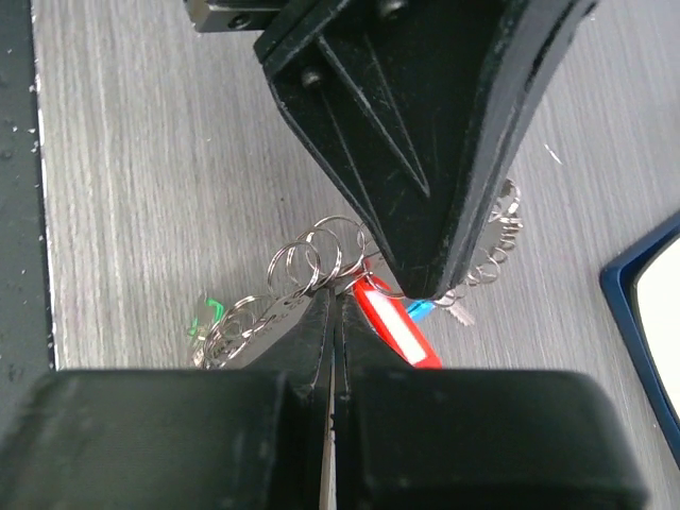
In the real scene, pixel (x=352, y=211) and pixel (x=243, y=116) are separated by 8.9 cm, point to point.
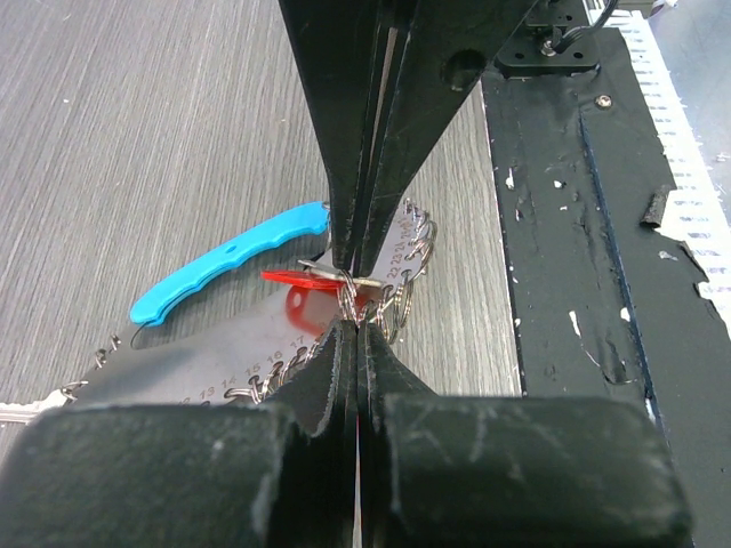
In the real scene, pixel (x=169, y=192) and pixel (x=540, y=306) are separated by 22.6 cm, point to point.
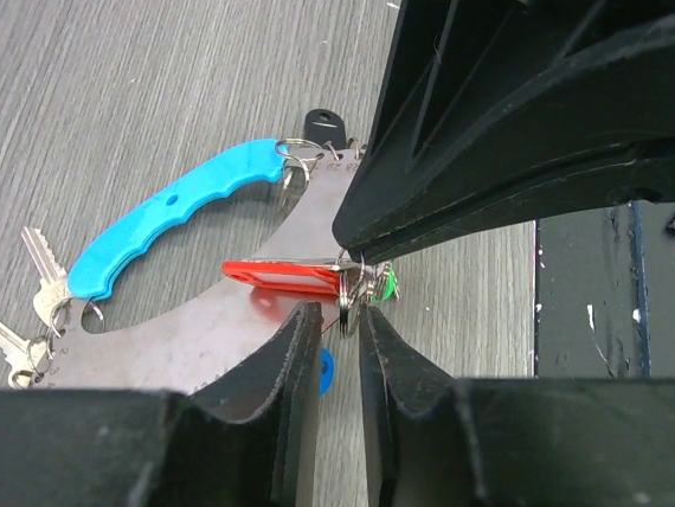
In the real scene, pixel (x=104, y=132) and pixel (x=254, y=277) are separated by 14.2 cm, point to point.
